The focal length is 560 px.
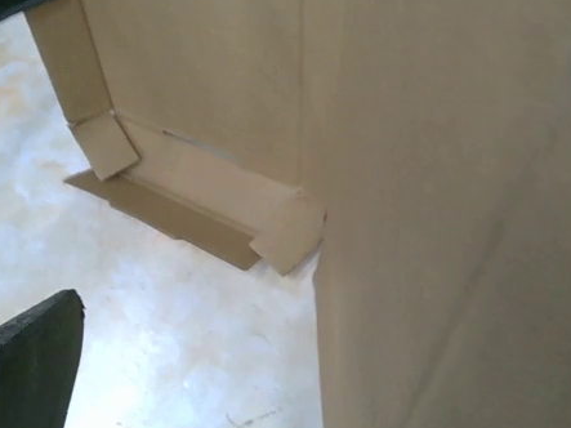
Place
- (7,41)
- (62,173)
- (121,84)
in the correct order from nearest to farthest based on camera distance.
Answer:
1. (121,84)
2. (62,173)
3. (7,41)

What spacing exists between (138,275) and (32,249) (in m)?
0.078

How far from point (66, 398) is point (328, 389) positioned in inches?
5.67

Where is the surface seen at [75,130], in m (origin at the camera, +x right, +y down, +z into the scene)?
(-0.124, -0.049, 0.322)

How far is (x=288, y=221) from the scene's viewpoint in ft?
0.954

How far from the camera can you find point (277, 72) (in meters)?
0.245

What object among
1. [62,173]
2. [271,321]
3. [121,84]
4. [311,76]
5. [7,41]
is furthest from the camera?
[7,41]

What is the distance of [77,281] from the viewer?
0.317m

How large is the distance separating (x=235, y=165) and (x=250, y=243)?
4.5 centimetres

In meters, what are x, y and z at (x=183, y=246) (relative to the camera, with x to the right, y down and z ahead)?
(-0.057, 0.019, 0.309)

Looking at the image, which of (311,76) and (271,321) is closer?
(311,76)

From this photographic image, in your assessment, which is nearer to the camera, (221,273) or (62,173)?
(221,273)

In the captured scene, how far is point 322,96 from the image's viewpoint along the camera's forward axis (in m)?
0.240

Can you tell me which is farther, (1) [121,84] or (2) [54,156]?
(2) [54,156]

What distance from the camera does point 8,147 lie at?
0.369 metres

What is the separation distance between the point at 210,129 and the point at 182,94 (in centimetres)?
2.3

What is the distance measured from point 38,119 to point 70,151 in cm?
4.3

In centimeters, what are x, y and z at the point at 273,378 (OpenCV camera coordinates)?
(-0.6, 8.0, 27.0)

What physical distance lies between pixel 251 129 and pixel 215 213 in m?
0.052

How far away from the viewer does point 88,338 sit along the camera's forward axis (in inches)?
11.89

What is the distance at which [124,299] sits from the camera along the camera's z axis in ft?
1.002

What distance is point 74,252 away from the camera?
0.325m

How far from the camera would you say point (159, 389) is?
0.281 metres
